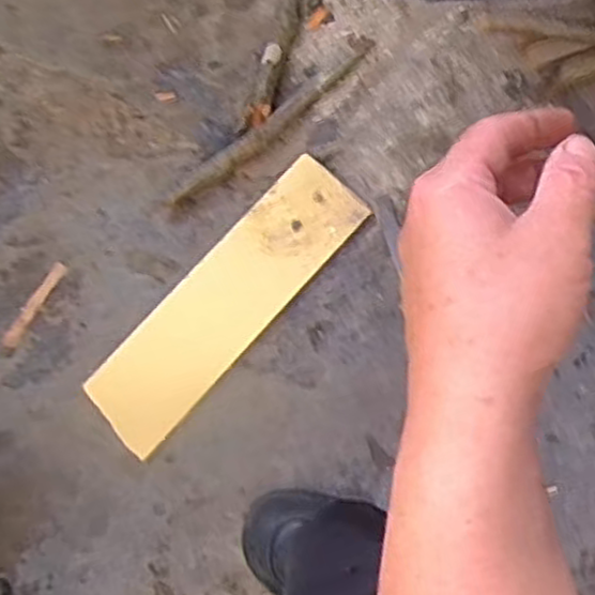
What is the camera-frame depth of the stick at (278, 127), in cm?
74.2
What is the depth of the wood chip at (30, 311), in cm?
71.8
